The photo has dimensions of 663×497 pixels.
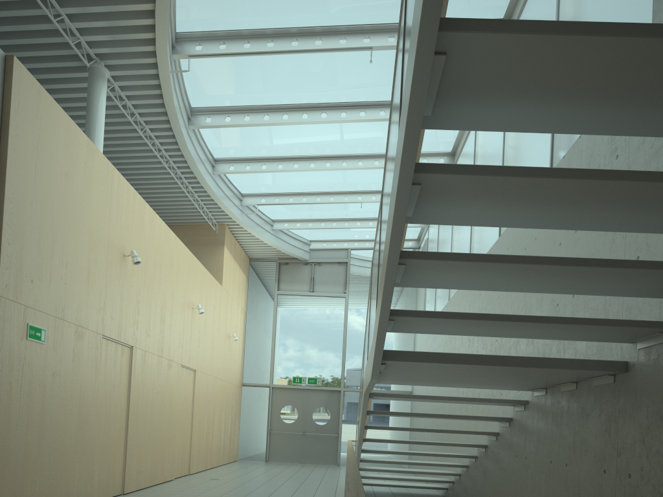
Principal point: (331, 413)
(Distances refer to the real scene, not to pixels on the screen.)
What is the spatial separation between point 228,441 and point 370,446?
3.91m

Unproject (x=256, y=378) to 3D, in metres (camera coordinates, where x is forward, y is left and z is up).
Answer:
(15.34, 2.10, 0.95)

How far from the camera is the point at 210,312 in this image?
11537 mm

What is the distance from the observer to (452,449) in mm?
8831

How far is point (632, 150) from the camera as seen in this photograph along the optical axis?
3455 mm

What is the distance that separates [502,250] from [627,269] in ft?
14.1

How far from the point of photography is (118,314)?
277 inches

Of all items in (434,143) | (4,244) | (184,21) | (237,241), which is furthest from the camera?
(237,241)

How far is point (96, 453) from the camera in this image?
6.68m

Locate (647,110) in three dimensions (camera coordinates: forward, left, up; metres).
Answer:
(1.77, -1.02, 0.98)

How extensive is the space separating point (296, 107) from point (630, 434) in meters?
7.51

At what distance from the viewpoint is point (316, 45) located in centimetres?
685

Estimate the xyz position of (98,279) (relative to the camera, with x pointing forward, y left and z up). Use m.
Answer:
(6.44, 2.72, 1.56)

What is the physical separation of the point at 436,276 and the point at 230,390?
11.5 m

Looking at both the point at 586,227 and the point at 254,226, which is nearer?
the point at 586,227

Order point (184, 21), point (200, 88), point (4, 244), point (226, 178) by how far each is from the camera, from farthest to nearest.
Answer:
point (226, 178), point (200, 88), point (184, 21), point (4, 244)

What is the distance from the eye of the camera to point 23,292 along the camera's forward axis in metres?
5.00

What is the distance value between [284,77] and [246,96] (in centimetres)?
75

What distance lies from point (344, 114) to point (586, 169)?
791cm

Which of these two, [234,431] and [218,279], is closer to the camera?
[218,279]

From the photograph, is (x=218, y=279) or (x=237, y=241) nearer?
(x=218, y=279)

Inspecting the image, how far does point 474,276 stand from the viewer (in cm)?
265

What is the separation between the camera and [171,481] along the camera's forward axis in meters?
9.48
